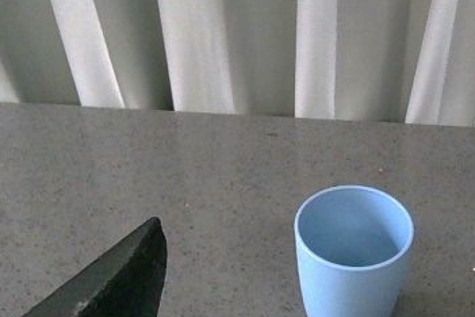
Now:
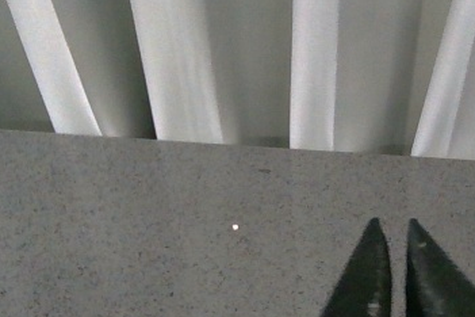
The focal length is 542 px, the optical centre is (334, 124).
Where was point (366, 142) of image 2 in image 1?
[364, 109]
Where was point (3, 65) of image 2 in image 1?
[38, 44]
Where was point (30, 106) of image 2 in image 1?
[60, 83]
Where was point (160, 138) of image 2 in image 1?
[177, 110]
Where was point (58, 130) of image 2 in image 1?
[86, 104]
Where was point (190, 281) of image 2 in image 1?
[207, 217]
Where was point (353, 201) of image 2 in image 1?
[353, 157]
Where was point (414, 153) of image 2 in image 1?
[408, 119]
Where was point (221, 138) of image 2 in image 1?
[233, 109]
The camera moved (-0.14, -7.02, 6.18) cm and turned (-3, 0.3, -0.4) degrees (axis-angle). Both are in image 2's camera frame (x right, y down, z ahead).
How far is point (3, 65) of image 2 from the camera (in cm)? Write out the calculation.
Same point in image 1: (38, 44)
Lens distortion: small
Without the rotation = (38, 44) rotated by (3, -0.3, 0.4) degrees = (32, 12)
Shift in y = 12 - 65 = -53 px
Pixels from centre = 12 - 124 = -112 px
Depth = (focal length * move down - pixels from centre * move ahead) / shift = (542 * (-7.02) - (-112) * 6.18) / (-53) = (-3804.84 - (-692.16)) / (-53) = -3112.68 / (-53) = 58.7 cm
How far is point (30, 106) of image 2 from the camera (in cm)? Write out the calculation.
Same point in image 1: (60, 83)
Lens distortion: small
Without the rotation = (60, 83) rotated by (3, -0.3, 0.4) degrees = (55, 52)
Shift in y = 52 - 106 = -54 px
Pixels from centre = 52 - 124 = -72 px
Depth = (focal length * move down - pixels from centre * move ahead) / shift = (542 * (-7.02) - (-72) * 6.18) / (-54) = (-3804.84 - (-444.96)) / (-54) = -3359.88 / (-54) = 62.2 cm
